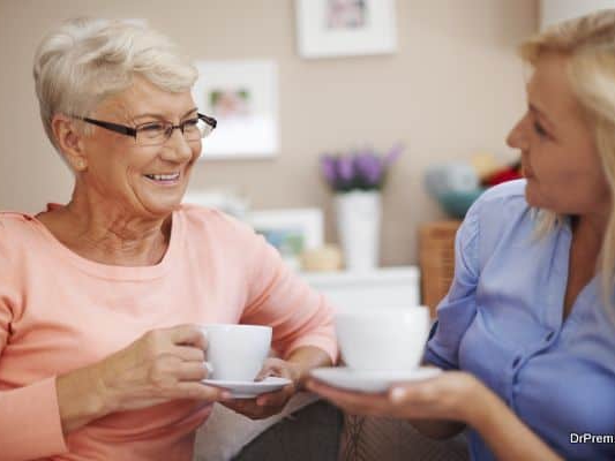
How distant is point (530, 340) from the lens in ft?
4.28

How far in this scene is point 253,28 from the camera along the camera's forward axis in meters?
4.00

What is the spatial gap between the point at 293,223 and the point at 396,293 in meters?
0.56

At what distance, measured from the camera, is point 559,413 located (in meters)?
1.23

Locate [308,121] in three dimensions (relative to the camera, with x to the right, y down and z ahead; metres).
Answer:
(0.01, -0.48, 4.02)

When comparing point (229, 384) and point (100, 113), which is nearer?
point (229, 384)

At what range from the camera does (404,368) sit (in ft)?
3.63

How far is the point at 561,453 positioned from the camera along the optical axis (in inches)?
49.9

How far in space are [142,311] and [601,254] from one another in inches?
29.2

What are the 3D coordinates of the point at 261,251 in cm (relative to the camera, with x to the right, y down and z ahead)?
(-9, 4, 172)

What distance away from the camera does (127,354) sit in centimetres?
130

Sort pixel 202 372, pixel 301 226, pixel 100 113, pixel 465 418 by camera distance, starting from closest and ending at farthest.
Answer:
pixel 465 418, pixel 202 372, pixel 100 113, pixel 301 226

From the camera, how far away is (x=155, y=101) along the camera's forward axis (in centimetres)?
152

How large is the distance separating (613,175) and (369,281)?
2.56m

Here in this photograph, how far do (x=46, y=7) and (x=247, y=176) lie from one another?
1.14m

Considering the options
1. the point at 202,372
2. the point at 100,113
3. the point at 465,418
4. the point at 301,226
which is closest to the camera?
the point at 465,418

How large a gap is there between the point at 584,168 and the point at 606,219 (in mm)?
129

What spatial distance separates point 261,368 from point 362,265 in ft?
8.07

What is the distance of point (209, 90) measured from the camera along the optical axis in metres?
4.00

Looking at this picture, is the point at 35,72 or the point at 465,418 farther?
the point at 35,72

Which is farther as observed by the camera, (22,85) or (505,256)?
(22,85)

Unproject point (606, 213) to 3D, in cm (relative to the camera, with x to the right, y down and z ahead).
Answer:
(41, -2, 125)

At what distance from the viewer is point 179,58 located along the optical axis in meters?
1.53
